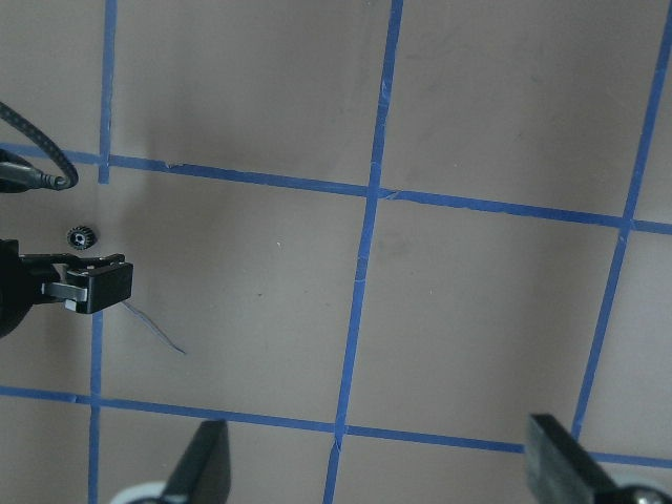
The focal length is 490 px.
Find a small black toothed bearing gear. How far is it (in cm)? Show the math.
Position in the image: (82, 238)
Opposite edges: (67, 237), (96, 237)
Size in pixels = 96 - 67 = 29 px
Physical size ≈ 2.5 cm
Distance = focal length × physical size / size in pixels = 490 × 2.5 / 29 = 42.2 cm
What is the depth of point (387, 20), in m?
0.418
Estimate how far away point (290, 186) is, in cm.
44.6
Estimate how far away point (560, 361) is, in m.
0.480
